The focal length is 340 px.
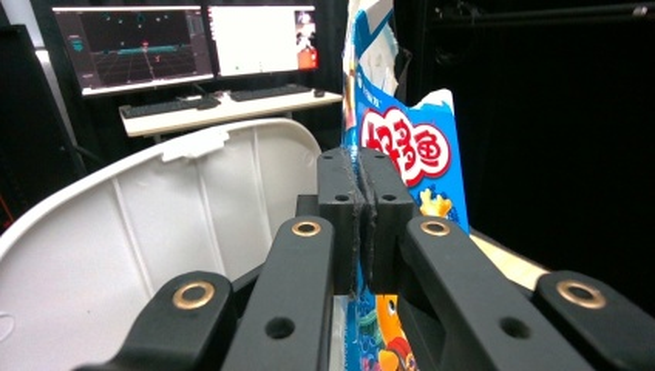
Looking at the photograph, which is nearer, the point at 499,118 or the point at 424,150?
the point at 424,150

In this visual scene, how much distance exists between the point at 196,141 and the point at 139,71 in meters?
1.646

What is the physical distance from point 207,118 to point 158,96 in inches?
15.46

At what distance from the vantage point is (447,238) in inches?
2.89

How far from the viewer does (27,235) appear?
9.0 centimetres

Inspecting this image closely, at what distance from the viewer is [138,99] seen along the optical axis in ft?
5.118

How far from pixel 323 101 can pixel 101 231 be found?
1644 millimetres

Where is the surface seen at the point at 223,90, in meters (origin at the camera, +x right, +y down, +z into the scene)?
(-0.549, -0.505, 1.783)

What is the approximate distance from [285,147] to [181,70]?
1656 millimetres

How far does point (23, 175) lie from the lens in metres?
1.227

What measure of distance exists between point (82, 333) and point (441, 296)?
4.46 inches

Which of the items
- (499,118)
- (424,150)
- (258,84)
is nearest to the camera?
(424,150)

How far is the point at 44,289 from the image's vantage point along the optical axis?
9.6cm

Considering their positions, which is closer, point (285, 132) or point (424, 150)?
point (424, 150)

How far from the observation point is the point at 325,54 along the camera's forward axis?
7.011ft

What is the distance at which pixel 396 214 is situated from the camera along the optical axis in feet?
0.277

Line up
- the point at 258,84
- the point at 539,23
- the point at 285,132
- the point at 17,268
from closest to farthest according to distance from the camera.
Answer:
the point at 17,268 < the point at 285,132 < the point at 539,23 < the point at 258,84

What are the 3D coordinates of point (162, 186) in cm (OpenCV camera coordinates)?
(-6.0, 0.1, 12.4)

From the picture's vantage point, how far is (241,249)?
0.539 feet

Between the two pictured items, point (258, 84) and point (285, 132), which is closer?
point (285, 132)

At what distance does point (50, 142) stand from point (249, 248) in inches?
53.61

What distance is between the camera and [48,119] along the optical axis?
1112 millimetres

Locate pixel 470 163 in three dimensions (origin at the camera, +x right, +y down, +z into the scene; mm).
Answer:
(610, -92, 1410)
